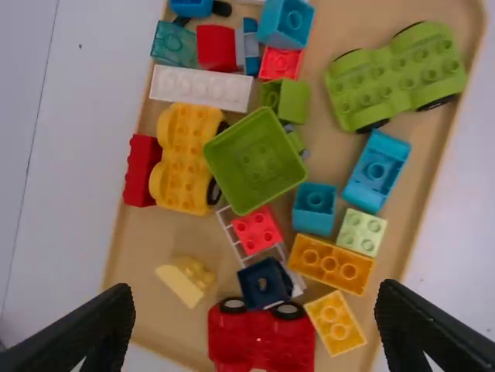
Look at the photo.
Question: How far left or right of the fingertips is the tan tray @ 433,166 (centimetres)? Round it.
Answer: 15 cm to the right

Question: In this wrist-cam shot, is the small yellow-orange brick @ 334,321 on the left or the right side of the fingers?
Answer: right

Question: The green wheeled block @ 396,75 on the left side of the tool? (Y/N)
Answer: N

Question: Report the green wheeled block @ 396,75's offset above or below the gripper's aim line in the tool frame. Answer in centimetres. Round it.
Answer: 5 cm up

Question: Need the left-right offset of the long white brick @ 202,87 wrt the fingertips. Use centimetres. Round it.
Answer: 5 cm to the left

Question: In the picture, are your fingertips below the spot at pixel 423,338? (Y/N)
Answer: N

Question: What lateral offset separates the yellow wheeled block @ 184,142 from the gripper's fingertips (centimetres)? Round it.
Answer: 6 cm to the left

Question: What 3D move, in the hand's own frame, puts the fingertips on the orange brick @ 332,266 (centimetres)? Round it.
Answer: 6 cm to the right; 9 cm down; 12 cm forward

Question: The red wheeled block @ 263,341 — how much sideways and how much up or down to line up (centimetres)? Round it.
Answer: 1 cm to the right; 16 cm down

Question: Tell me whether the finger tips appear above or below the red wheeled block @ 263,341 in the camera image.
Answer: above

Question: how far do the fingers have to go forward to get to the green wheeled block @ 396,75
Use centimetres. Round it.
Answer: 17 cm

